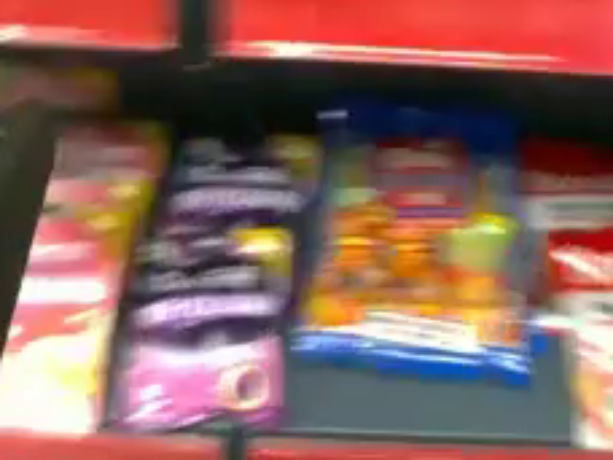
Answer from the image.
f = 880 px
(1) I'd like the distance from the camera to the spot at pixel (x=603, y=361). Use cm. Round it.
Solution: 62cm.
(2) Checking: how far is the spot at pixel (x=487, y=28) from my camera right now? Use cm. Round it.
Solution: It's 28cm away.
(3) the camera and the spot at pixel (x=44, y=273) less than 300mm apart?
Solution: No
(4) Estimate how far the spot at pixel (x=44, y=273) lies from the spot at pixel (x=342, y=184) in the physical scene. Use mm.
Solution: It comes to 229mm.
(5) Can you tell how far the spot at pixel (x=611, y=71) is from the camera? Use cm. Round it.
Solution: Approximately 29cm.
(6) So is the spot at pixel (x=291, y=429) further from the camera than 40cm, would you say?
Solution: Yes
